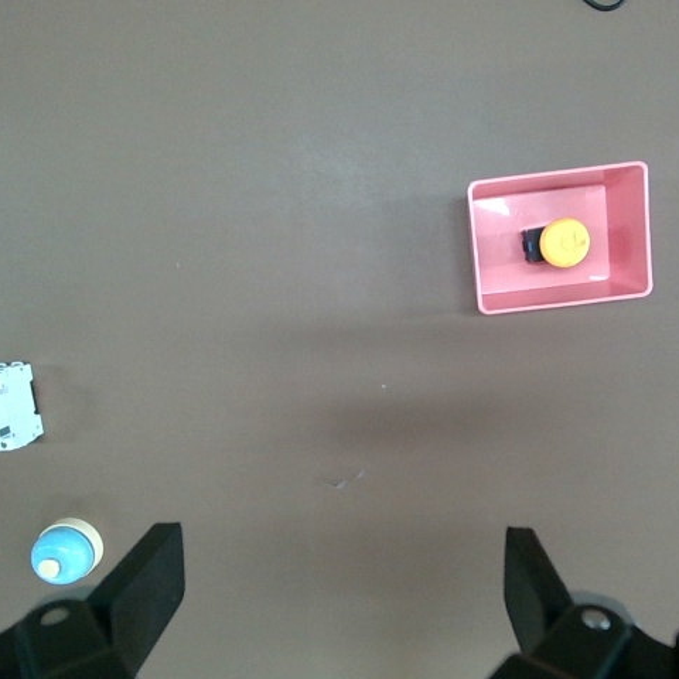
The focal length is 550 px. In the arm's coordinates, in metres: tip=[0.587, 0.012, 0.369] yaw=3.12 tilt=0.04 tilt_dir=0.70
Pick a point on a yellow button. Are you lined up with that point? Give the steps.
Yellow button: at (565, 244)
Spot straight below the gripper: (382, 348)
Offset right in the image ~ 0.147 m
Offset up in the image ~ 0.096 m
Image right, in the arm's axes = (cos(yaw), sin(yaw)) = (cos(3.12), sin(3.12)) = (-1.000, 0.022)
Image up, in the arm's axes = (-sin(yaw), cos(yaw)) = (-0.022, -1.000)
Move = offset right * image right + offset up * image up = 0.147 * (-1.000, 0.022) + 0.096 * (-0.022, -1.000) = (-0.149, -0.093) m
New position = tip + move = (0.587, 0.012) + (-0.149, -0.093) = (0.438, -0.081) m
Distance to move = sqrt((-0.149)**2 + (-0.093)**2) = 0.176 m
Lined up (within 0.02 m)? 0.176 >= 0.02, so no
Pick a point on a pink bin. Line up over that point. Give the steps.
Pink bin: at (559, 296)
Spot straight below the gripper: (382, 348)
Offset right in the image ~ 0.156 m
Offset up in the image ~ 0.052 m
Image right, in the arm's axes = (cos(yaw), sin(yaw)) = (cos(3.12), sin(3.12)) = (-1.000, 0.022)
Image up, in the arm's axes = (-sin(yaw), cos(yaw)) = (-0.022, -1.000)
Move = offset right * image right + offset up * image up = 0.156 * (-1.000, 0.022) + 0.052 * (-0.022, -1.000) = (-0.157, -0.049) m
New position = tip + move = (0.587, 0.012) + (-0.157, -0.049) = (0.430, -0.037) m
Distance to move = sqrt((-0.157)**2 + (-0.049)**2) = 0.164 m
Lined up to begin with (within 0.02 m)? 0.164 >= 0.02, so no
